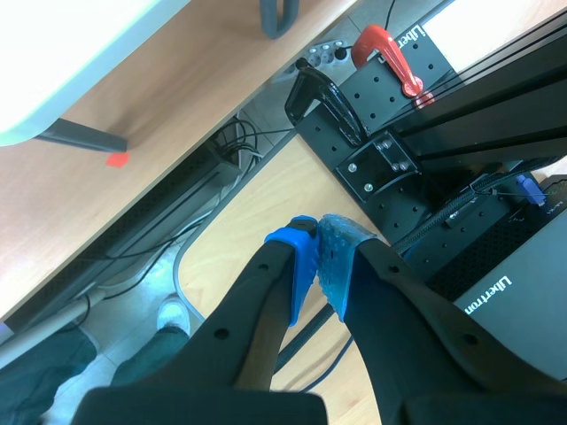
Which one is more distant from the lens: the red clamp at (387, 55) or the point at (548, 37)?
The red clamp at (387, 55)

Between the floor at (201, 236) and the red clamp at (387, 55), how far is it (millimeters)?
303 millimeters

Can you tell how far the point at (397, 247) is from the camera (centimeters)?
38.8 centimeters

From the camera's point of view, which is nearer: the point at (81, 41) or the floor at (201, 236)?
The point at (81, 41)

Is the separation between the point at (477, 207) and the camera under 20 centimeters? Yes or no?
No

